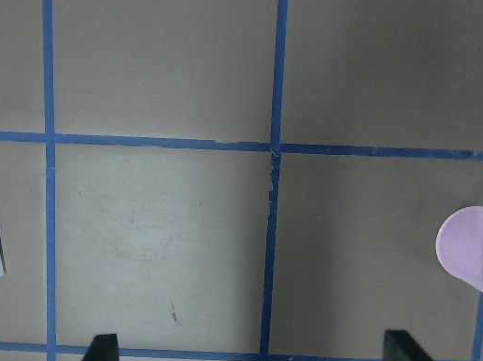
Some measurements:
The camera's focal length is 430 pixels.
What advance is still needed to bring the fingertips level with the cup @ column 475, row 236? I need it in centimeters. 24.7 cm from the fingertips.
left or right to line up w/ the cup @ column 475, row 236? Right for the cup @ column 475, row 236.
